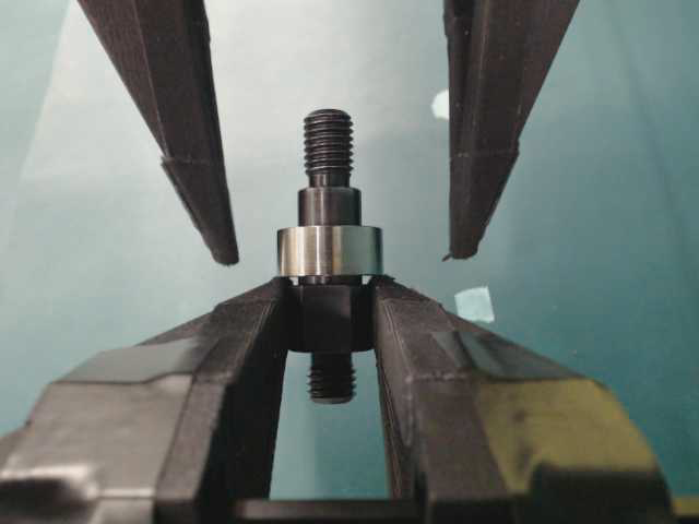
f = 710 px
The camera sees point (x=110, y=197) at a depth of 11 inches.
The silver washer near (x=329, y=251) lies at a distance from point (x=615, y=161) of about 5 inches.
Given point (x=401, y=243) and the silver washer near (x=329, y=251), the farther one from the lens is point (x=401, y=243).
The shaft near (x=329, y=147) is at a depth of 6 inches.
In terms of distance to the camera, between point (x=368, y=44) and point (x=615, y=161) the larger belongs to point (x=368, y=44).
